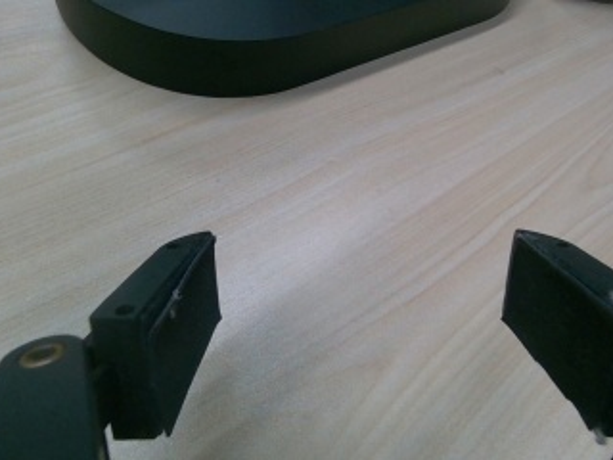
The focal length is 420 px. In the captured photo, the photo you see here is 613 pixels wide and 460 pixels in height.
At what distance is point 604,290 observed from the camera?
69mm

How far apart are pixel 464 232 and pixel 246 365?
4.02 inches

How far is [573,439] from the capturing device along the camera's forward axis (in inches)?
5.31

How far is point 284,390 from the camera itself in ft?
0.425

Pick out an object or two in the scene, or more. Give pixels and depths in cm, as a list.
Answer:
- tray (282, 58): 17.5 cm

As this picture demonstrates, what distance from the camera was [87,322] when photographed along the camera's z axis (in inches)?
5.12

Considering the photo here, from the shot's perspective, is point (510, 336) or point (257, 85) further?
point (257, 85)

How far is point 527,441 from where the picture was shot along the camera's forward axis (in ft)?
0.435

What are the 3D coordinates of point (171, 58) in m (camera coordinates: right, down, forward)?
(-0.053, -0.068, 0.166)

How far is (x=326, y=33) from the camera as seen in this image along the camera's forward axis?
0.582 feet

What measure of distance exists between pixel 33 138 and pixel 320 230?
0.371ft

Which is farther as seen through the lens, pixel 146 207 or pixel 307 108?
pixel 307 108

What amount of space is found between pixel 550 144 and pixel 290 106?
134 millimetres

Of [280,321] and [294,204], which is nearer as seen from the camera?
[280,321]

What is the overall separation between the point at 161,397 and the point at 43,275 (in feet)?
0.297

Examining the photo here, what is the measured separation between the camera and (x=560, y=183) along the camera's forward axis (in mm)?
195

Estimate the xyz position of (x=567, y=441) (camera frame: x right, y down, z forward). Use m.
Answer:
(0.087, 0.071, 0.134)

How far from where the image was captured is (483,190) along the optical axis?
18.4 cm
